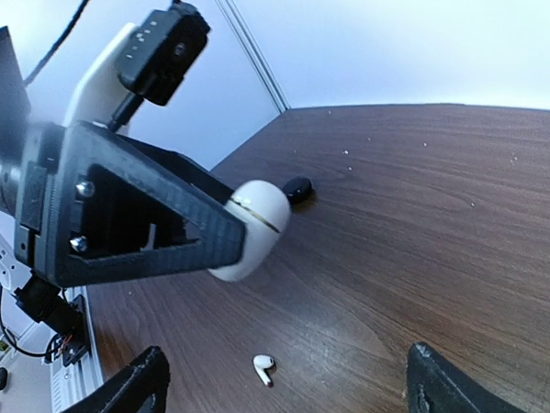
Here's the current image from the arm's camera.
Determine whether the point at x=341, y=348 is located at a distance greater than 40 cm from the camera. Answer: No
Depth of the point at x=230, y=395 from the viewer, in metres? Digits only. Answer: 0.265
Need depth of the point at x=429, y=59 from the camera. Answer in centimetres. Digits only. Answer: 46.7
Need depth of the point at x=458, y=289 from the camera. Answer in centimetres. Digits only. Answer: 23.7
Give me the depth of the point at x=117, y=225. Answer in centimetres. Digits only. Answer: 12.5
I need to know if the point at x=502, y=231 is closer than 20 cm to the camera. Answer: No
